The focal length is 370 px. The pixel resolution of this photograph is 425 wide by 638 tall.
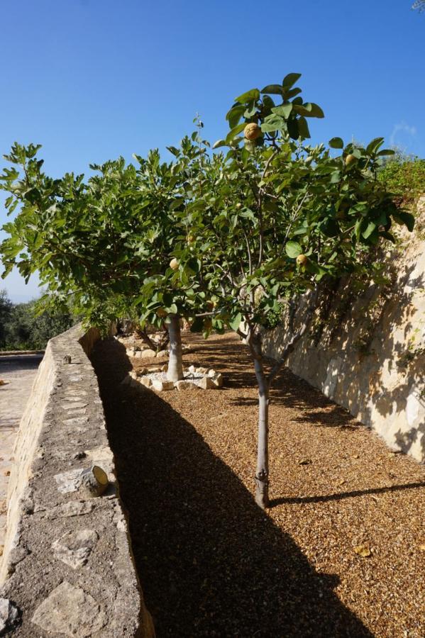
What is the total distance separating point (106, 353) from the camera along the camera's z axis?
12.2 m

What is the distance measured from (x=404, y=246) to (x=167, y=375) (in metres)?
5.06

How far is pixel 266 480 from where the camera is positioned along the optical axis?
11.2ft

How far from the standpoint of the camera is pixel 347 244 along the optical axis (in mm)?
3041

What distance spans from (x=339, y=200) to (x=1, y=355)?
20.8 meters

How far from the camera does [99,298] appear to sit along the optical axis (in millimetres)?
5898

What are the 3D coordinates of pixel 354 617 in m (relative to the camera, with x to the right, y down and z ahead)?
(0.88, 1.85, 2.27)

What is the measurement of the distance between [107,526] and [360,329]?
4.89 meters

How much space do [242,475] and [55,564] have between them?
8.33ft

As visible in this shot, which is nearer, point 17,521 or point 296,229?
point 17,521

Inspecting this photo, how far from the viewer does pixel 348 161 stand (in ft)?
7.82

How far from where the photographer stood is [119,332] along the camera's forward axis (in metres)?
18.0

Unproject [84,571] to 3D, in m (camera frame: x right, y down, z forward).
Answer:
(-0.59, 1.16, 1.69)

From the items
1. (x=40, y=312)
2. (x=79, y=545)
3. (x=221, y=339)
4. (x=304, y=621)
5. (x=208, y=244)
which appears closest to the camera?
(x=79, y=545)

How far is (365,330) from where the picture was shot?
5625mm

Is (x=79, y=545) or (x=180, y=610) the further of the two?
(x=180, y=610)

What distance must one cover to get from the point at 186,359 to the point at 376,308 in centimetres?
599

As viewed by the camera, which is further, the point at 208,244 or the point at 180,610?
the point at 208,244

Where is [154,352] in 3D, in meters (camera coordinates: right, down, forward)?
(-1.75, 1.01, 11.05)

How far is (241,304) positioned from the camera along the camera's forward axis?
3.14 m

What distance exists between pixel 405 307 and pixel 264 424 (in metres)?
2.69

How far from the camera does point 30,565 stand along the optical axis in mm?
1713

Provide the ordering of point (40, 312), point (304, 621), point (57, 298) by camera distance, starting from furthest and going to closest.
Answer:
1. point (57, 298)
2. point (40, 312)
3. point (304, 621)
